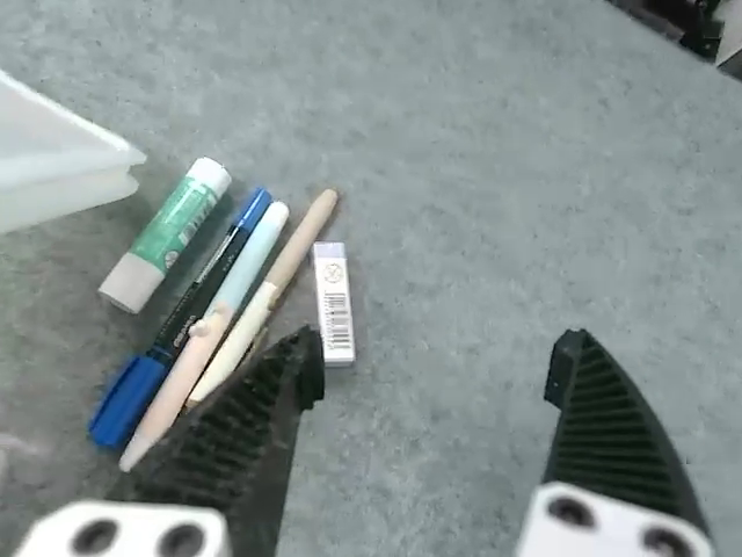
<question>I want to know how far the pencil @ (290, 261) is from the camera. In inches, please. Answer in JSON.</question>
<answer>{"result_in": 10.3}</answer>
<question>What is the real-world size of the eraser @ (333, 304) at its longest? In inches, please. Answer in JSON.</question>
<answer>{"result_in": 2.4}</answer>
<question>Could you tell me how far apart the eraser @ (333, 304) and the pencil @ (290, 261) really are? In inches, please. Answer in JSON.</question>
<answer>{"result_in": 1.3}</answer>
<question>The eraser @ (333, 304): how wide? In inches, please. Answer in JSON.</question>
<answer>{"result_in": 0.6}</answer>
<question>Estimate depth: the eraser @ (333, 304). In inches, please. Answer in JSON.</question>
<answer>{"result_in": 9.8}</answer>
